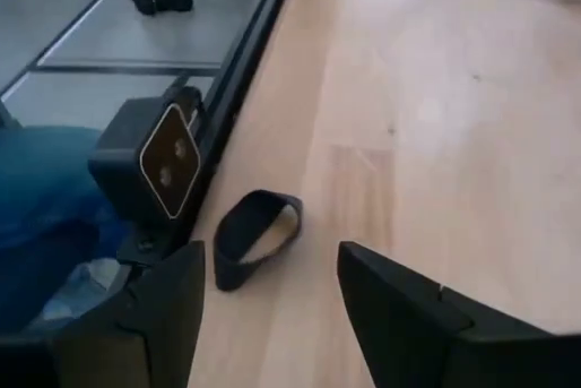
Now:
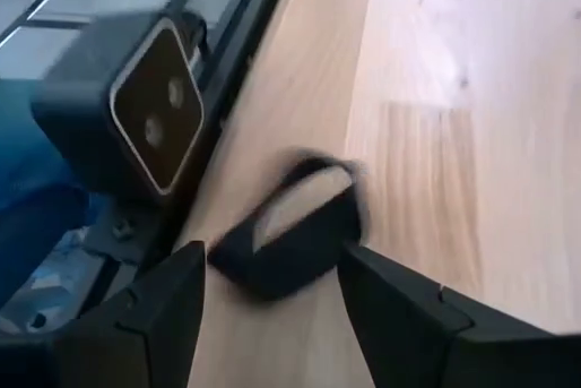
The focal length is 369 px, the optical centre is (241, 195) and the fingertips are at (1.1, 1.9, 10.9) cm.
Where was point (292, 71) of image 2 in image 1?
[267, 124]
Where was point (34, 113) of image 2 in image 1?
[90, 169]
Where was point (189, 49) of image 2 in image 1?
[188, 116]
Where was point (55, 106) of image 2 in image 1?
[104, 165]
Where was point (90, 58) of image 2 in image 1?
[125, 132]
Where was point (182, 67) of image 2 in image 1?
[184, 132]
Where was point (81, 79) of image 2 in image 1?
[121, 147]
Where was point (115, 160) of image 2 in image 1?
[142, 197]
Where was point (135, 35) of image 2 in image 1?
[153, 116]
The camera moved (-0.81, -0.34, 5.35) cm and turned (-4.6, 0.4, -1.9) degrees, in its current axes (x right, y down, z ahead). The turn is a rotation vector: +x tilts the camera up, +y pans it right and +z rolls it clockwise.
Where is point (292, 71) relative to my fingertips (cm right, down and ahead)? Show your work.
Match in image 1: (267, 124)
Lens distortion: small
Without the rotation = (267, 124) rotated by (4.6, -0.4, 1.9) degrees = (268, 94)
Parallax in x = 268 − 292 = -24 px
Pixels from centre = 268 − 241 = 27 px
Depth = (focal length × move right − pixels from centre × move ahead) ÷ parallax = (369 × (-0.81) − 27 × 5.35) ÷ (-24) = (-298.89 − 144.45) ÷ (-24) = -443.34 ÷ (-24) = 18.5 cm
Right of the camera = (x − centre x) × depth ÷ focal length = (292 − 241) × 18.5 ÷ 369 = 2.6 cm
Down from the camera = (y − centre y) × depth ÷ focal length = (71 − 195) × 18.5 ÷ 369 = -6.2 cm
From the fingertips = (right, down, depth) − fingertips = (2.6, -6.2, 18.5) − (1.1, 1.9, 10.9) = (1.5, -8.1, 7.6) cm
Between the fingers? no
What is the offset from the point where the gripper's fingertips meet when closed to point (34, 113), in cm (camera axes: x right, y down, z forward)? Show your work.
Match in image 1: (90, 169)
Lens distortion: small
Without the rotation = (90, 169) rotated by (4.6, -0.4, 1.9) degrees = (87, 134)
Parallax in x = 87 − 34 = 53 px
Pixels from centre = 87 − 241 = -154 px
Depth = (focal length × move right − pixels from centre × move ahead) ÷ parallax = (369 × (-0.81) − (-154) × 5.35) ÷ 53 = (-298.89 − (-823.9)) ÷ 53 = 525.01 ÷ 53 = 9.9 cm
Right of the camera = (x − centre x) × depth ÷ focal length = (34 − 241) × 9.9 ÷ 369 = -5.6 cm
Down from the camera = (y − centre y) × depth ÷ focal length = (113 − 195) × 9.9 ÷ 369 = -2.2 cm
From the fingertips = (right, down, depth) − fingertips = (-5.6, -2.2, 9.9) − (1.1, 1.9, 10.9) = (-6.7, -4.1, -1.0) cm
Between the fingers? no
